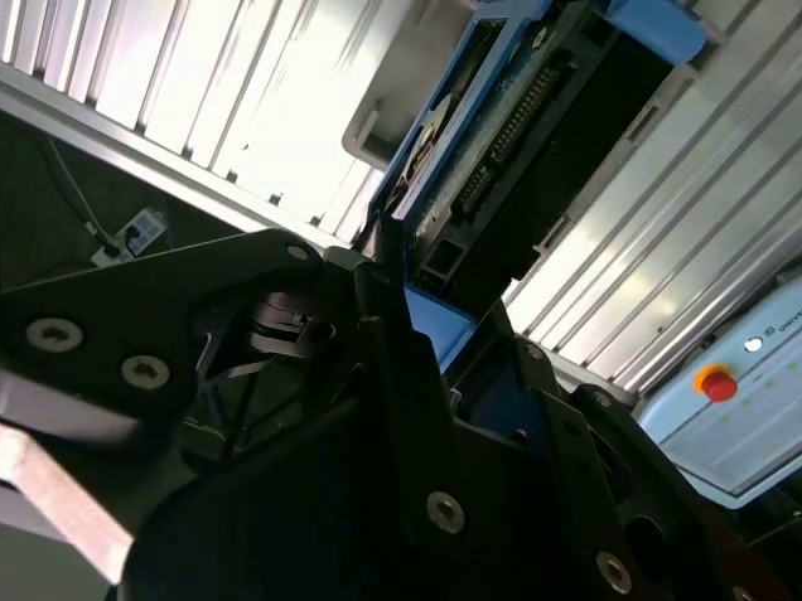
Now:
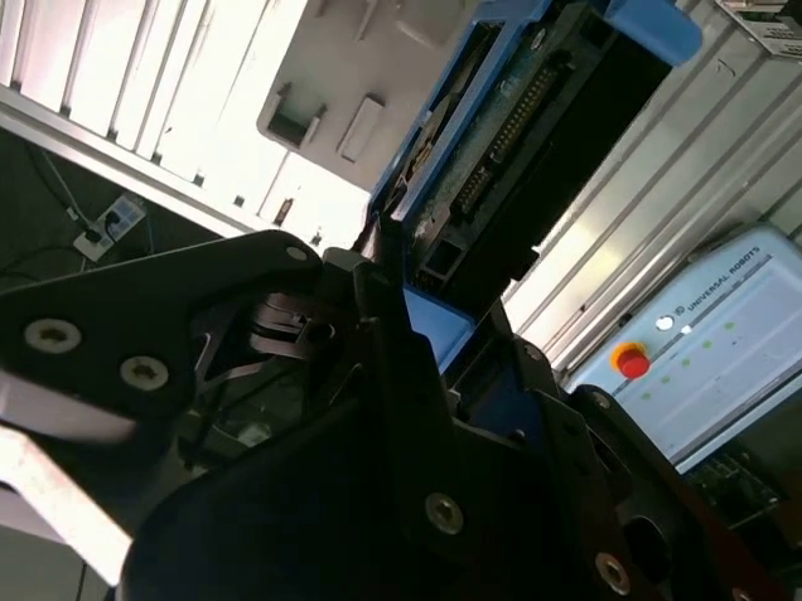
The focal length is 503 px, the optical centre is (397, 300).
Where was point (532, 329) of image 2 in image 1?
[607, 352]
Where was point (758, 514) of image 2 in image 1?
[782, 527]
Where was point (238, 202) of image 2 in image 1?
[315, 221]
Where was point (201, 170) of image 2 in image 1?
[278, 190]
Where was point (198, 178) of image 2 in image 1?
[274, 197]
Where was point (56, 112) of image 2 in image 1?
[130, 129]
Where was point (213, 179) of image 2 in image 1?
[290, 198]
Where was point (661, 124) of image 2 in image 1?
[757, 141]
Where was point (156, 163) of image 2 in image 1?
[232, 181]
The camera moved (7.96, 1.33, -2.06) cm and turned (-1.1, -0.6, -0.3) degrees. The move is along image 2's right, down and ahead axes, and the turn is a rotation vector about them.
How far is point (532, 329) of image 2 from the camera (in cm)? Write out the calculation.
Same point in image 1: (607, 352)
Lens distortion: small
With the camera's turn undone = (607, 352) rotated by (1.1, 0.6, 0.3) degrees = (613, 344)
Shift in x = 613 - 532 = 81 px
Pixels from centre = 613 - 397 = 216 px
Depth = (focal length * move right - pixels from centre * move ahead) / shift = (503 * 7.96 - 216 * (-2.06)) / 81 = (4003.88 - (-444.96)) / 81 = 4448.84 / 81 = 54.9 cm
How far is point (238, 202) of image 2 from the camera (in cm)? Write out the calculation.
Same point in image 1: (315, 221)
Lens distortion: small
With the camera's turn undone = (315, 221) rotated by (1.1, 0.6, 0.3) degrees = (321, 211)
Shift in x = 321 - 238 = 83 px
Pixels from centre = 321 - 397 = -76 px
Depth = (focal length * move right - pixels from centre * move ahead) / shift = (503 * 7.96 - (-76) * (-2.06)) / 83 = (4003.88 - 156.56) / 83 = 3847.32 / 83 = 46.4 cm
